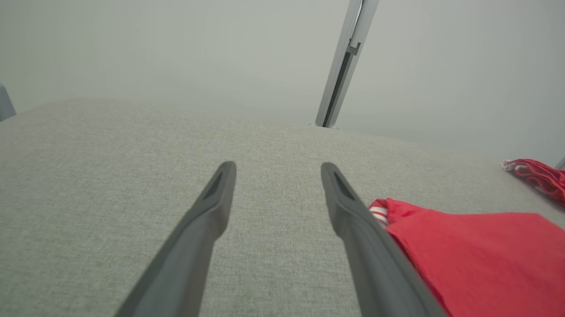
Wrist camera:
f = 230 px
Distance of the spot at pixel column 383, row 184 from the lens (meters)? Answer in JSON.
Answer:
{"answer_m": 0.302}
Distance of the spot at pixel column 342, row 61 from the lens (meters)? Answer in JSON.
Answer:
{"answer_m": 0.660}
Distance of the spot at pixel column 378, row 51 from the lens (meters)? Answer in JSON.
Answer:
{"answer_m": 0.646}
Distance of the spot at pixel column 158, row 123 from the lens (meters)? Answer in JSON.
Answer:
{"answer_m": 0.354}
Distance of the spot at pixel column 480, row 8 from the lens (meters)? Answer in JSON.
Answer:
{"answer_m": 0.582}
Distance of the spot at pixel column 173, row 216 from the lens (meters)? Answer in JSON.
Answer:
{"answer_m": 0.208}
